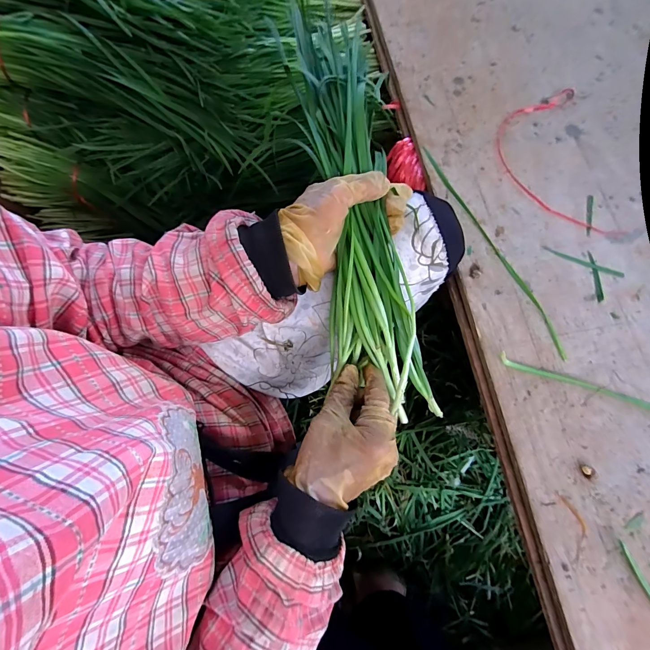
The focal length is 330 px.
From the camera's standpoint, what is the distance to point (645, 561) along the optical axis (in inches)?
11.56

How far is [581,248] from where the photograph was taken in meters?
0.38

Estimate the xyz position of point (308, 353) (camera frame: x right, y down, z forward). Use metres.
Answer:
(-0.019, 0.032, 0.367)

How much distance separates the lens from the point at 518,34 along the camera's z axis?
47.9cm

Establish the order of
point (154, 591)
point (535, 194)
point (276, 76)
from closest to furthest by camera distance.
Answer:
1. point (154, 591)
2. point (535, 194)
3. point (276, 76)

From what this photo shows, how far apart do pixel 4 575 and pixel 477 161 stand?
0.52 meters

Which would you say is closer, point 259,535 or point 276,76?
point 259,535

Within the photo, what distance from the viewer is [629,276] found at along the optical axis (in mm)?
369

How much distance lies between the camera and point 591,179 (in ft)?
1.33

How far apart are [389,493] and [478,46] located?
0.68 meters

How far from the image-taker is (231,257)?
251 millimetres

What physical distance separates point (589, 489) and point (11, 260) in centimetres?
51.5

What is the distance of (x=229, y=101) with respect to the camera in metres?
0.51

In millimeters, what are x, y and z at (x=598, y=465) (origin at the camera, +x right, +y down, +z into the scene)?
(268, 137, 319)

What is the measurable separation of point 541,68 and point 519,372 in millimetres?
436

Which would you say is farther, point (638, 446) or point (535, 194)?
point (535, 194)

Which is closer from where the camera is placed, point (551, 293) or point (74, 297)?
point (74, 297)

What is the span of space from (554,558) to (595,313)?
0.25 meters

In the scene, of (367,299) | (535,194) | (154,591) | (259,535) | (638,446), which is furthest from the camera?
(535,194)

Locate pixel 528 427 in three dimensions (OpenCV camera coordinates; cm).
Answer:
(20.5, 10.4, 32.8)

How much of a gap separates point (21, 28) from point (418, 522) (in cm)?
92.7

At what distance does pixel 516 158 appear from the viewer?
41.5 centimetres

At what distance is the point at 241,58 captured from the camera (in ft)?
1.63
